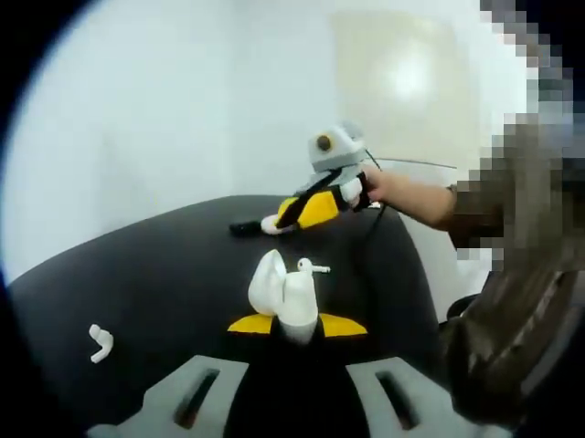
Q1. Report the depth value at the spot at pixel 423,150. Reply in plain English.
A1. Measured from the camera, the spot at pixel 423,150 is 0.584 meters away.

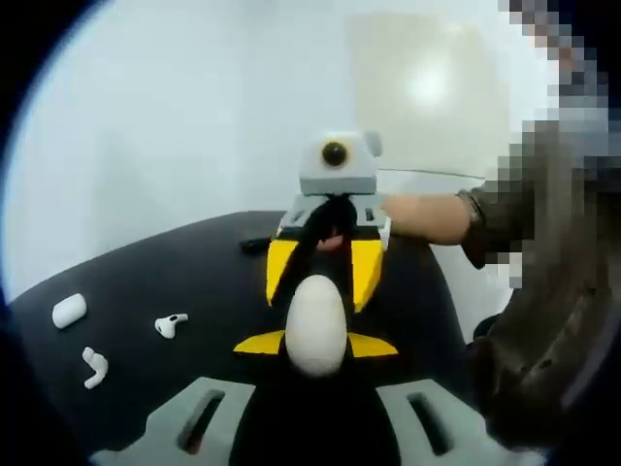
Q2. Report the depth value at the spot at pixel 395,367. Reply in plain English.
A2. Measured from the camera, the spot at pixel 395,367 is 0.065 meters away.

